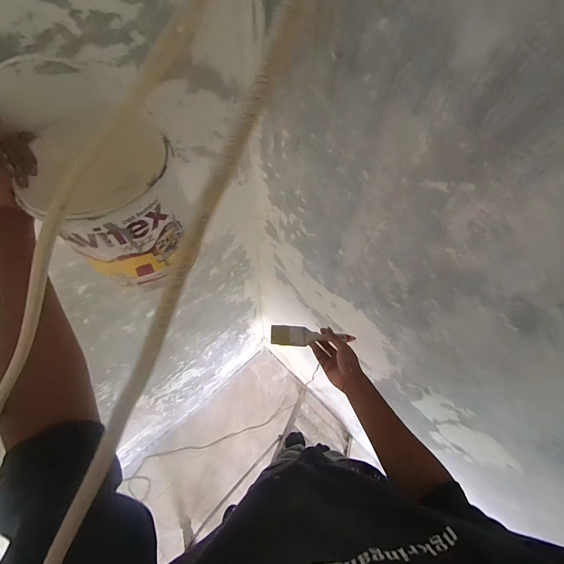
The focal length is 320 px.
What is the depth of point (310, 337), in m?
0.68
